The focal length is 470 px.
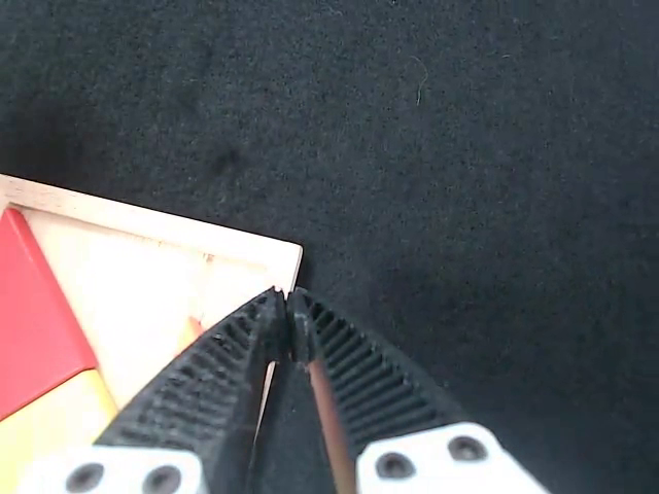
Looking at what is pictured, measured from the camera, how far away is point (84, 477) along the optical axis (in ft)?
0.245

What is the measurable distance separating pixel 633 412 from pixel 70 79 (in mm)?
245

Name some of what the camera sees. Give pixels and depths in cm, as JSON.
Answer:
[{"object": "red triangle", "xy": [31, 329], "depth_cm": 16.5}]

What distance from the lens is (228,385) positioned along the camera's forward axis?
96 mm

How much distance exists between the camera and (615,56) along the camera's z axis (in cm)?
18.6

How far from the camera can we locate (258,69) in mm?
188

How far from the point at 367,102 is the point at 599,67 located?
9.3cm

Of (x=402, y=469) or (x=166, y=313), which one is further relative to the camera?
(x=166, y=313)

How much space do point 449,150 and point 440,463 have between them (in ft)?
0.419

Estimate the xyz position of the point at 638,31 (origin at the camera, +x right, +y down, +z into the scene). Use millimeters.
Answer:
(127, -84, 188)

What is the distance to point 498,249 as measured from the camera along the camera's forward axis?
0.564ft

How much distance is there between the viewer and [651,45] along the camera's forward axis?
0.187 m

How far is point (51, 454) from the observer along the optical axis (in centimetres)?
15.7

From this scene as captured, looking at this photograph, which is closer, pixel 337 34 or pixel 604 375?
pixel 604 375

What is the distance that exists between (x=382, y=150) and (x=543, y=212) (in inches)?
2.51

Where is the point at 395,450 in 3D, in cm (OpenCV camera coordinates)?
(1.2, 3.6, 7.9)

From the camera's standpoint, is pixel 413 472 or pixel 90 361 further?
pixel 90 361

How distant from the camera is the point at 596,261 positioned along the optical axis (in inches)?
6.71
